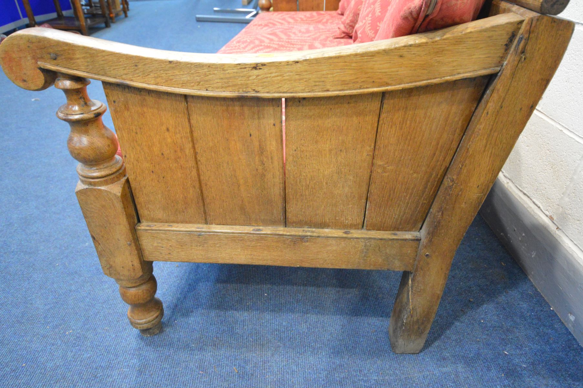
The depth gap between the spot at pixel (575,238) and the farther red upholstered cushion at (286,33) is 0.565 m.
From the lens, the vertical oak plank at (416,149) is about 0.761 m away.
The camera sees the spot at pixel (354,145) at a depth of 0.763 m.
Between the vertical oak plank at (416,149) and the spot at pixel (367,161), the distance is 0.078 m.
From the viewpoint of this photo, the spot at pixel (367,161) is 0.777 m away.
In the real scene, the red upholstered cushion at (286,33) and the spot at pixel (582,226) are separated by 1.053 m, point to point.
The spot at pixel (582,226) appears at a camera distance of 1.040 m.
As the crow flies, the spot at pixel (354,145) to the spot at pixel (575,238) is 0.620 m.
